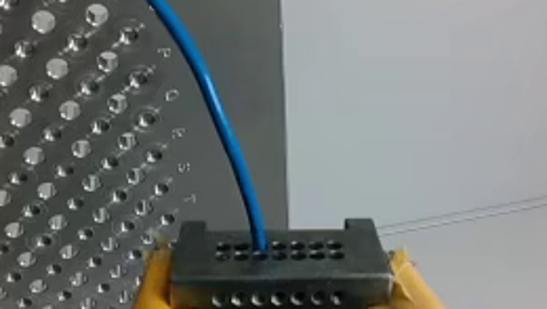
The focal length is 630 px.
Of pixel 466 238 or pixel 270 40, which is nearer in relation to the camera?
pixel 270 40

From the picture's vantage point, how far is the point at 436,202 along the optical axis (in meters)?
1.300

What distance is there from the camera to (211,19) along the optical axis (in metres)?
0.258

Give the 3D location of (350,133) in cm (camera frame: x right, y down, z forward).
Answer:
(13.8, -3.8, 114.1)

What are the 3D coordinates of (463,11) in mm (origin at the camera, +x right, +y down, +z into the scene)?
(308, -231, 1043)

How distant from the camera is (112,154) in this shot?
284 mm

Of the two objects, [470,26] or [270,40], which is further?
[470,26]

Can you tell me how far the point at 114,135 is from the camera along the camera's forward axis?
0.916ft

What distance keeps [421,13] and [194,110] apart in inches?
32.13

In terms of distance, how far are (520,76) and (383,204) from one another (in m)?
0.350

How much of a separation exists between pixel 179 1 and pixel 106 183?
0.094 meters

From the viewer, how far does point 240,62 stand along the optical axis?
0.271 m

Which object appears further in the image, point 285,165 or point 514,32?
point 514,32

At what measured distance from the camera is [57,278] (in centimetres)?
32.1

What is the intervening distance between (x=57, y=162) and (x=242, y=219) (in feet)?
0.314

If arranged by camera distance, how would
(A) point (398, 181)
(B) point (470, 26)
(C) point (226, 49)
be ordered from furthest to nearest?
(A) point (398, 181), (B) point (470, 26), (C) point (226, 49)

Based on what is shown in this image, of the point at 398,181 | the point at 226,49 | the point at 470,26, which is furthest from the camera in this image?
the point at 398,181

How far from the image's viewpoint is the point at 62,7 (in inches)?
9.53

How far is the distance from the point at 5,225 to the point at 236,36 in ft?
0.462

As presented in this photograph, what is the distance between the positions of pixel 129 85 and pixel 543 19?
0.997 metres

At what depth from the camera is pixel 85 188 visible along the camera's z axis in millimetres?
292

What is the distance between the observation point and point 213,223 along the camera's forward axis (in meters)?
0.322

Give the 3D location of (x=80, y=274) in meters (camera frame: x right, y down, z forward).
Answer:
(-0.100, 0.062, 0.326)
